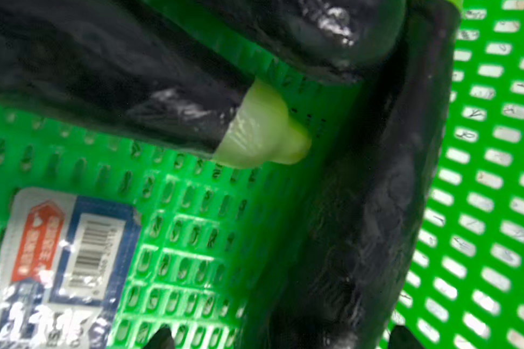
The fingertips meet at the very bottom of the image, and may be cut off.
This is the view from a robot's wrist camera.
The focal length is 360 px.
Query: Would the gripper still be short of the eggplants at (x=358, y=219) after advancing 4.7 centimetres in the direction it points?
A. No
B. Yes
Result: A
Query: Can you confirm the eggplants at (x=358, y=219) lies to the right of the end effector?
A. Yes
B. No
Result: A
